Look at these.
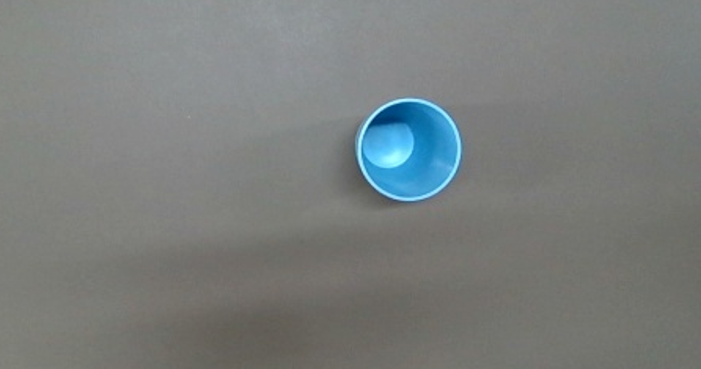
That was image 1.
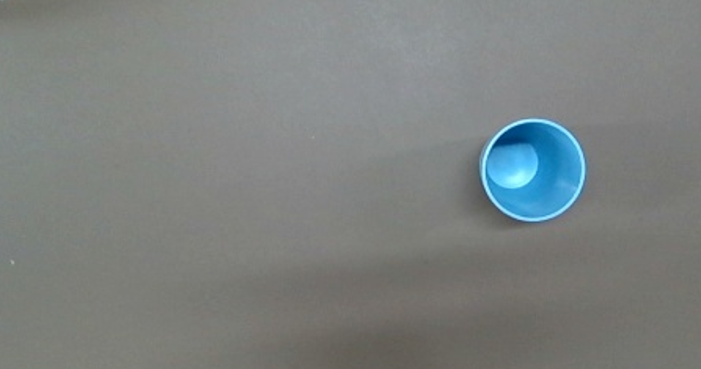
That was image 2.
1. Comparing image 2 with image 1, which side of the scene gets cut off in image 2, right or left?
right
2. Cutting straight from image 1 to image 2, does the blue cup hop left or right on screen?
right
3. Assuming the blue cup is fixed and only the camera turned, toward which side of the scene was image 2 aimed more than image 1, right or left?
left
